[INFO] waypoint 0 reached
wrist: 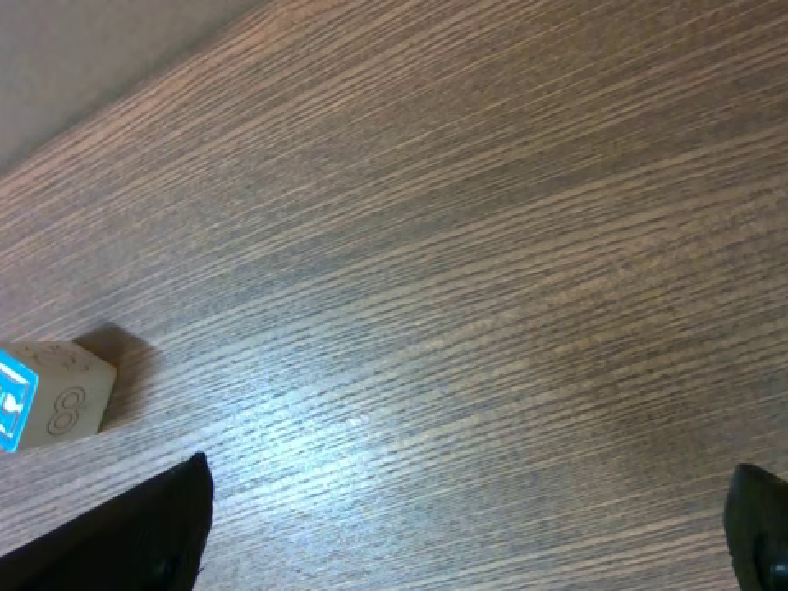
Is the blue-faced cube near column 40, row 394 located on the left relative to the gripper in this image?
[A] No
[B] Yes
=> B
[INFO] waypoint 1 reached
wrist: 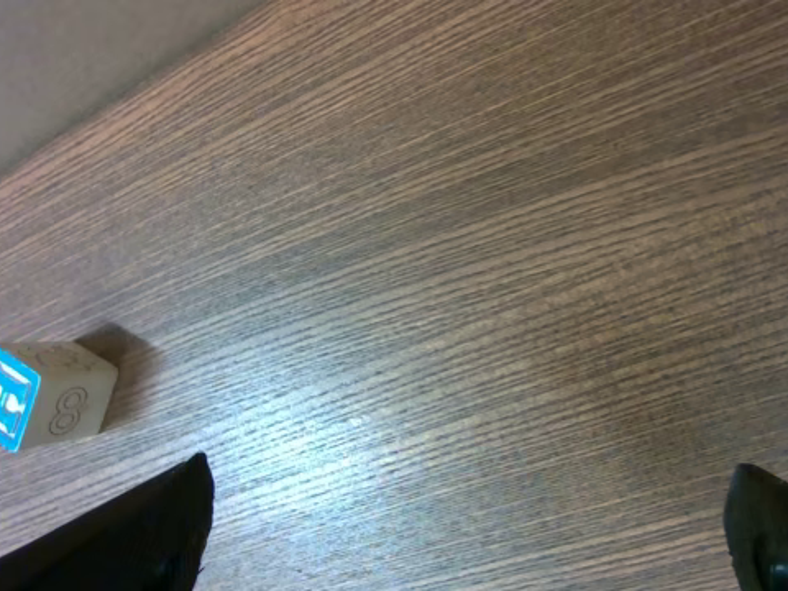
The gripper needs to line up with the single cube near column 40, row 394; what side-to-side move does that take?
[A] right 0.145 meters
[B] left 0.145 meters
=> B
